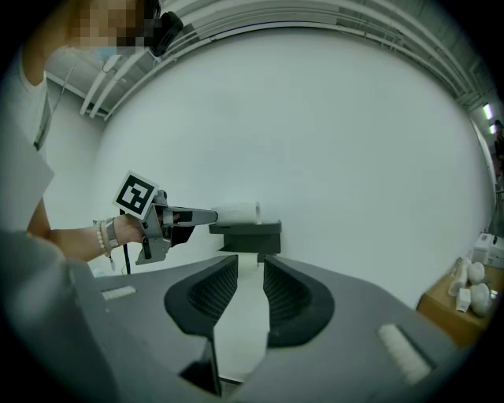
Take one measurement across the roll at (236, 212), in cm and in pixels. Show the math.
Actual span: about 4.4 cm
Opposite edges: (236, 203), (237, 224)
Span in pixels = sqrt((237 - 236)^2 + (224 - 203)^2) = 21 px
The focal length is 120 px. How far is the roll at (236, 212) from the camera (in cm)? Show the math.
Distance = focal length * actual span / span in pixels = 120 * 4.4 / 21 = 25.1 cm
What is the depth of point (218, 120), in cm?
39.3
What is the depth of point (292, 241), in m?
0.289
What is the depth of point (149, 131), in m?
0.499
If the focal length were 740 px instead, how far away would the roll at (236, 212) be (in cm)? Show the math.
Distance = focal length * actual span / span in pixels = 740 * 4.4 / 21 = 155.0 cm
